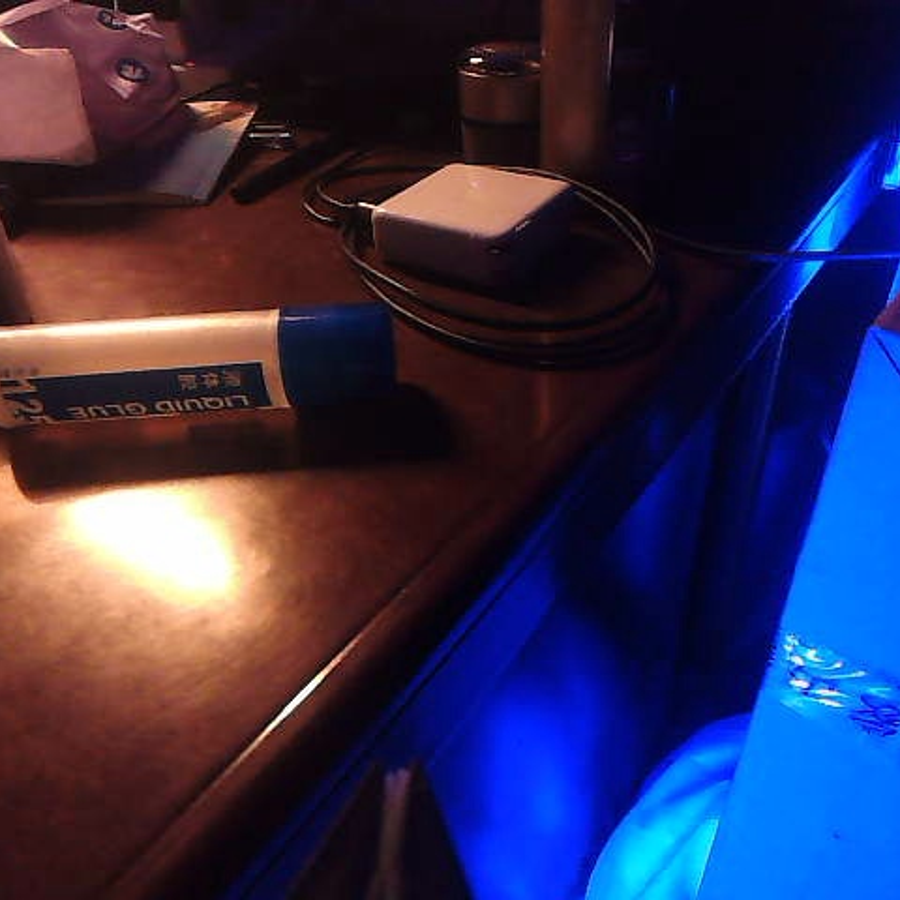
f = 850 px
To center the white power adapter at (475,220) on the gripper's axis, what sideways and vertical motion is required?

Go 2 mm to the right and 39 mm down.

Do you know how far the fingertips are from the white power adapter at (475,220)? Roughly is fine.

Estimated at 346 mm.

